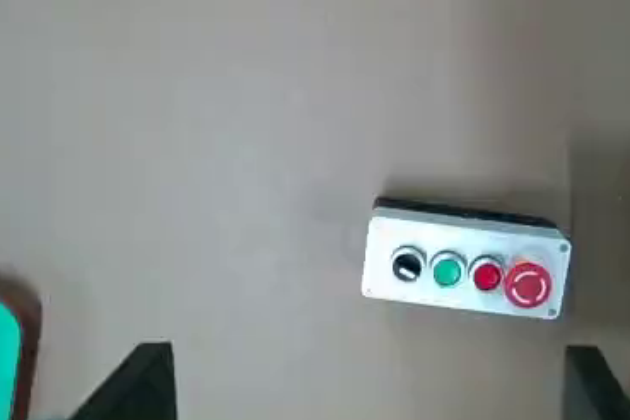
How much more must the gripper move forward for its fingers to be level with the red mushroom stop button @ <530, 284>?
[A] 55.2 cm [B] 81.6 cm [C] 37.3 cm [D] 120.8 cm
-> C
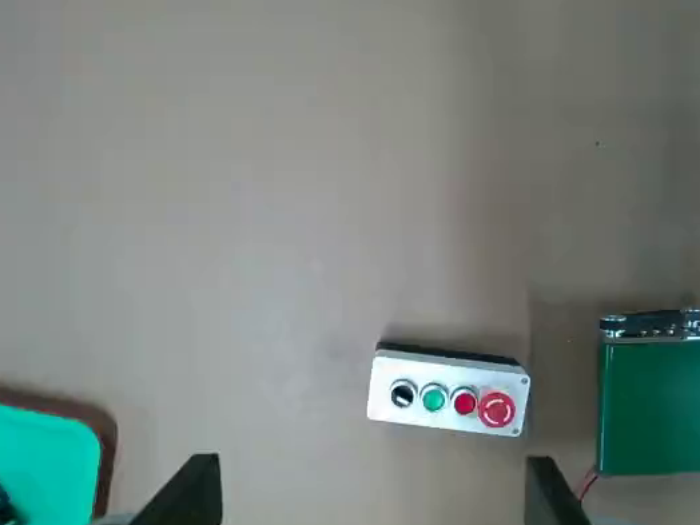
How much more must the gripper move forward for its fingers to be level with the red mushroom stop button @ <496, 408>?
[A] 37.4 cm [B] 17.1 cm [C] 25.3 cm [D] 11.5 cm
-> A
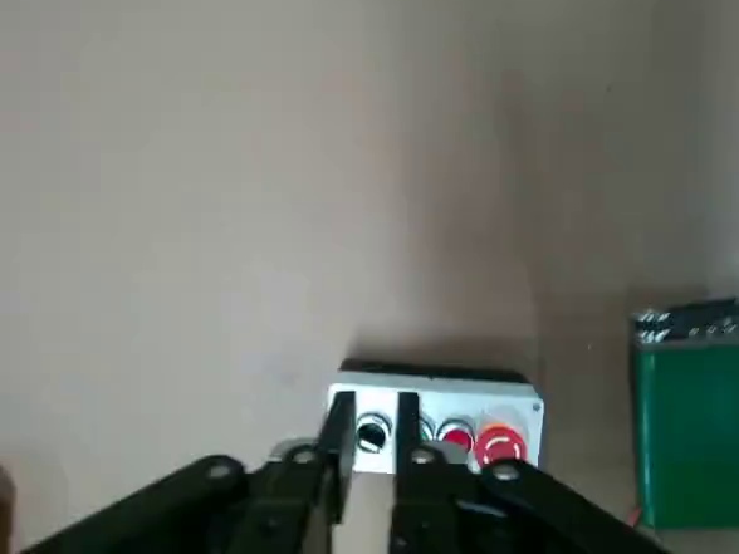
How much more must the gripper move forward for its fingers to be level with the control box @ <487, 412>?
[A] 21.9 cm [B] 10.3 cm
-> A
